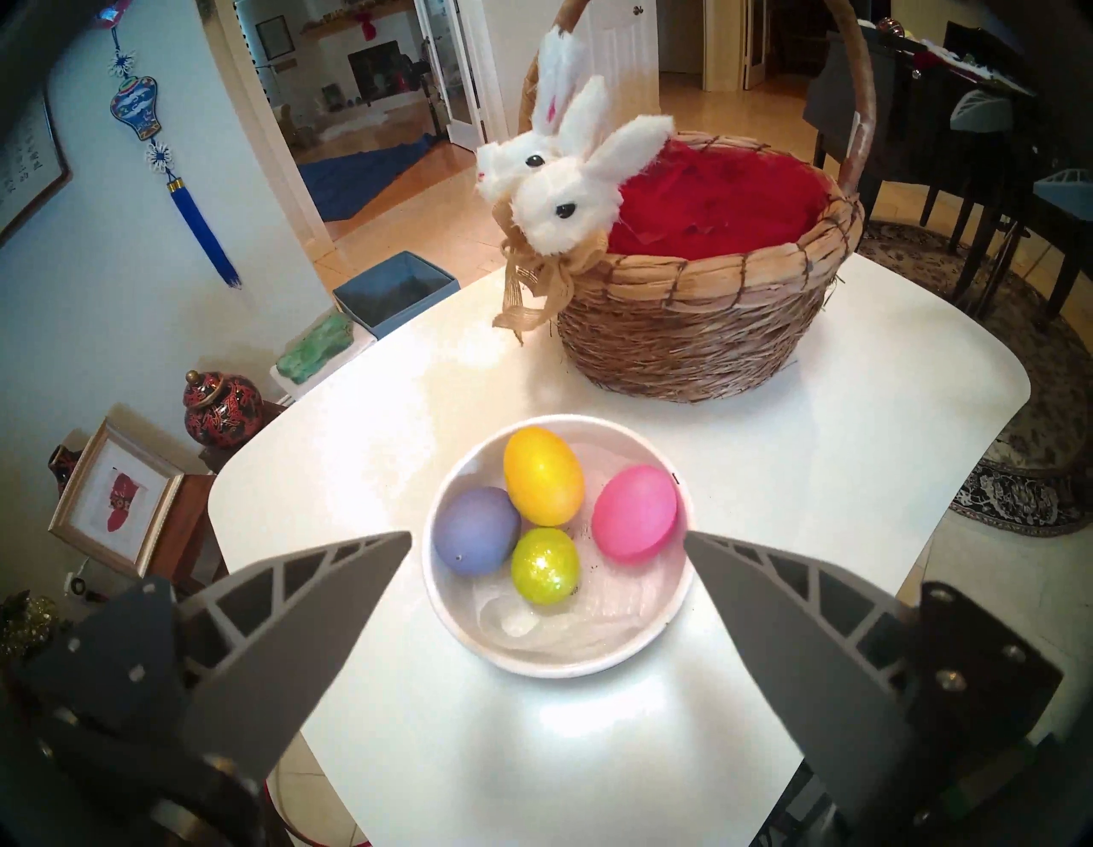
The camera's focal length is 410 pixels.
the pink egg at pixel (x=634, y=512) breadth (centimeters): 4.3
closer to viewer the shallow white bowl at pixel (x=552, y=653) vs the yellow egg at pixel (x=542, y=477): shallow white bowl
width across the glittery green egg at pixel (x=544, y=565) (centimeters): 3.3
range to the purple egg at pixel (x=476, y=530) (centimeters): 20.1
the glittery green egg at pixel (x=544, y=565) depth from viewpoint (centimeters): 19.3
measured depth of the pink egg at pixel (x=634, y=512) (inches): 7.9
